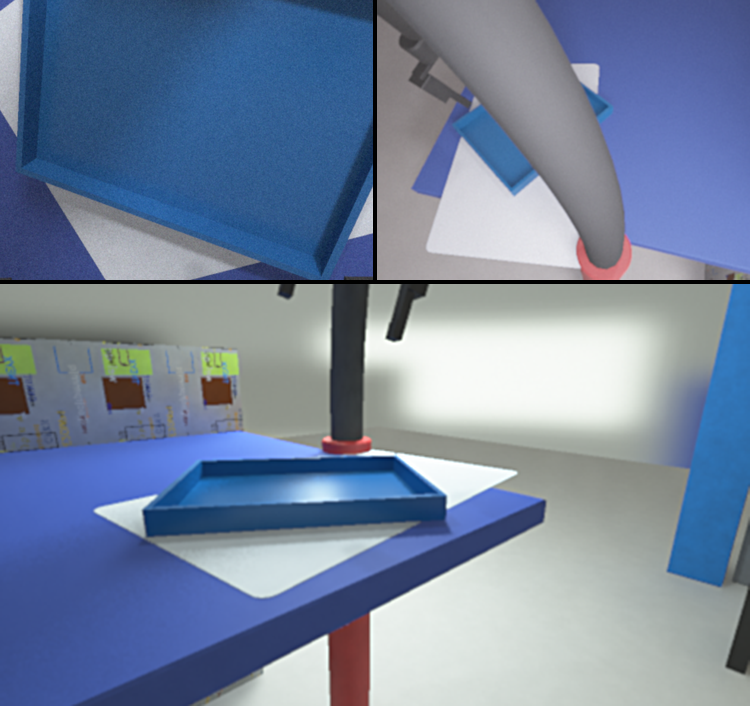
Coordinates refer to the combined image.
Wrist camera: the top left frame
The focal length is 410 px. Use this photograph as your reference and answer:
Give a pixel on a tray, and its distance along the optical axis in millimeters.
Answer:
[224,103], 301 millimeters

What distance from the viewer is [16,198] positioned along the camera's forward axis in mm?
397

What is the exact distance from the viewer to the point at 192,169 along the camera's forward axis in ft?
1.076

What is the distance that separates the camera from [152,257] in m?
0.375

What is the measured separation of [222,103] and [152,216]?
4.16 inches

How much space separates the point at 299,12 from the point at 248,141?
0.096m

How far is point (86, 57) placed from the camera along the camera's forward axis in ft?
1.044

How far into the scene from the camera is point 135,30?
0.300 metres

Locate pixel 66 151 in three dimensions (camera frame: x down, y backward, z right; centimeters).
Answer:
(1.0, -35.5, -10.4)

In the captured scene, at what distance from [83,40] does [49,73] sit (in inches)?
1.69

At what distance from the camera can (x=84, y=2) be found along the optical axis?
0.993 ft

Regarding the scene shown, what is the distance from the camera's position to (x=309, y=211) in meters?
0.313

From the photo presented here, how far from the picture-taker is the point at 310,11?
26.4 cm

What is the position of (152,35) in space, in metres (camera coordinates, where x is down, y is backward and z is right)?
(-0.076, -0.298, -0.025)
